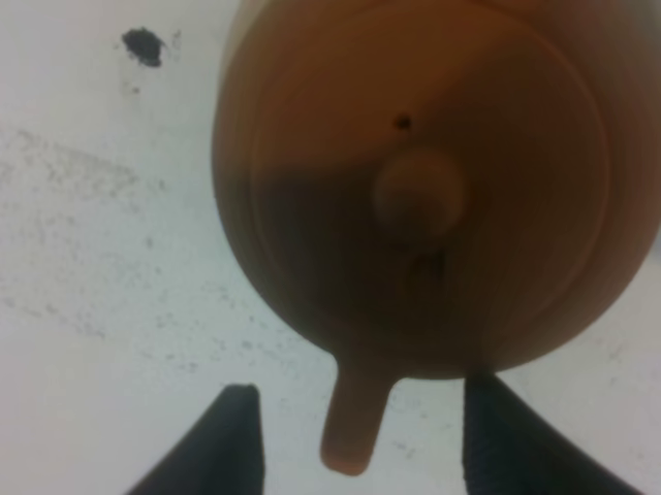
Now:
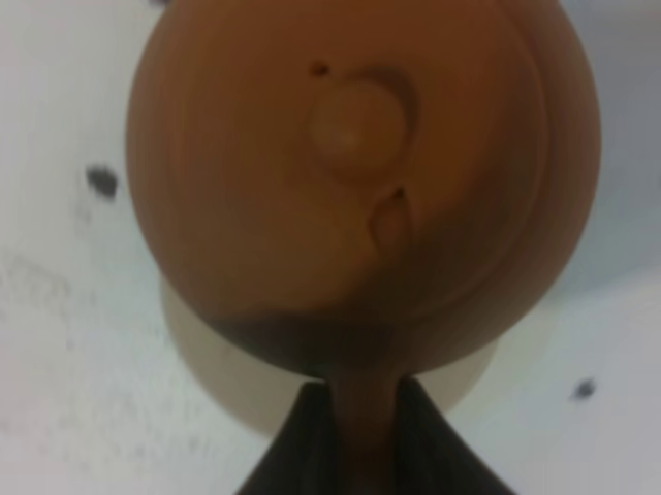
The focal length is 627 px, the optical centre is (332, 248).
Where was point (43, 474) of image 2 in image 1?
[154, 384]
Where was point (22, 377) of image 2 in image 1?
[110, 286]
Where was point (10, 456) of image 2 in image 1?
[117, 369]
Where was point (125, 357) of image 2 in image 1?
[212, 251]
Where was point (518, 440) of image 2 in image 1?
out of view
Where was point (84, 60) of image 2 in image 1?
out of view
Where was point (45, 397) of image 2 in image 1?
[139, 304]
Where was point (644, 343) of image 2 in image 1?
out of view
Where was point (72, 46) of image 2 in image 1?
out of view
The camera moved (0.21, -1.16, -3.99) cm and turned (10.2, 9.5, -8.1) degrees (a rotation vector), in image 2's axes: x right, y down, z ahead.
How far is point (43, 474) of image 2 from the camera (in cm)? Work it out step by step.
Match in image 1: (154, 384)
Lens distortion: small
Corrected for the turn = (154, 384) rotated by (-10.2, -9.5, 8.1) degrees = (-8, 482)
Parallax in x = -8 - 43 = -51 px
Pixels from centre = -8 - 332 = -340 px
Depth = (focal length × move right - pixels from centre × move ahead) / parallax = (627 × 0.21 - (-340) × (-3.99)) / (-51) = (131.67 - 1356.6) / (-51) = -1224.93 / (-51) = 24.0 cm
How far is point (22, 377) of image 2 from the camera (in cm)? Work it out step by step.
Match in image 1: (110, 286)
Lens distortion: small
Corrected for the turn = (110, 286) rotated by (-10.2, -9.5, 8.1) degrees = (-34, 365)
Parallax in x = -34 - 22 = -56 px
Pixels from centre = -34 - 332 = -366 px
Depth = (focal length × move right - pixels from centre × move ahead) / parallax = (627 × 0.21 - (-366) × (-3.99)) / (-56) = (131.67 - 1460.34) / (-56) = -1328.67 / (-56) = 23.7 cm
